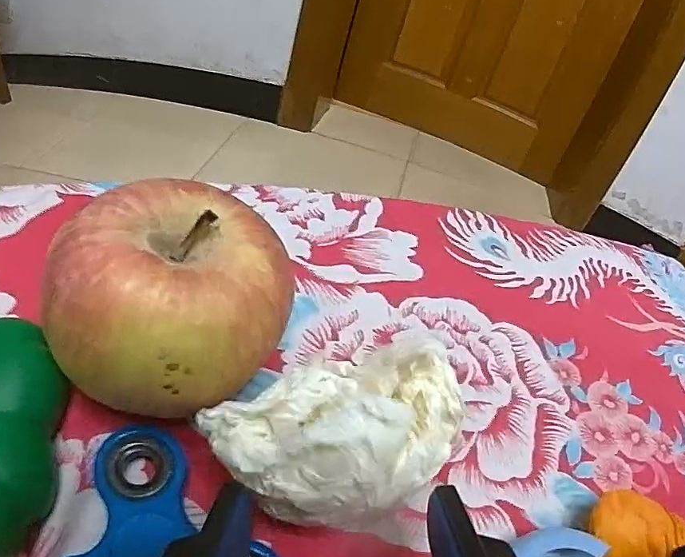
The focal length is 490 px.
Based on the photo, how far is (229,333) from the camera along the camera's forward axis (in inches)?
4.53

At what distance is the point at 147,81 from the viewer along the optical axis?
1402 mm

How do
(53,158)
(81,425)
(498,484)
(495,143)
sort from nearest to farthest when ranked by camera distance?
(81,425)
(498,484)
(53,158)
(495,143)

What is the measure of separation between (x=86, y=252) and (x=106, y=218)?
0.035ft

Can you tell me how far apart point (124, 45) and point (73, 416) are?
5.099 feet

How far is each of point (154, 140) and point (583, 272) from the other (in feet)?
4.181

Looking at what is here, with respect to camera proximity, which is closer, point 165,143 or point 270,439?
point 270,439

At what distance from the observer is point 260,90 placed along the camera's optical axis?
1.376 metres

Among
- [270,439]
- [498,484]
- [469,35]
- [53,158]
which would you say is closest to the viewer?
[270,439]

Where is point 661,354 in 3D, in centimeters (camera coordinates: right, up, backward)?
(17.5, -3.4, -22.7)

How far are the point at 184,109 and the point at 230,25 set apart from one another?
12.13 inches

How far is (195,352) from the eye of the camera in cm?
11.1

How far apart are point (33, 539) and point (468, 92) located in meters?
1.603

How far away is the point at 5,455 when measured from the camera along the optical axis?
10.2cm

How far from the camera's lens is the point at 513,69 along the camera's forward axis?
4.507 ft

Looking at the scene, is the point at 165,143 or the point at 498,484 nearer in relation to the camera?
the point at 498,484

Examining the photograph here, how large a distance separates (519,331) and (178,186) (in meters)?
0.155

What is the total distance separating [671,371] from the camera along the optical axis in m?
0.219

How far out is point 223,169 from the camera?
1.229 m

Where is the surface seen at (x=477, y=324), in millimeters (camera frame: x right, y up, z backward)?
(58, -19, -207)

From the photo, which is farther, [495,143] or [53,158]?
[495,143]

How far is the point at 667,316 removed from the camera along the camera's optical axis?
254 mm

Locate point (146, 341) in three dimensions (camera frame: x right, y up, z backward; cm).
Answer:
(-4.5, -1.3, -10.6)
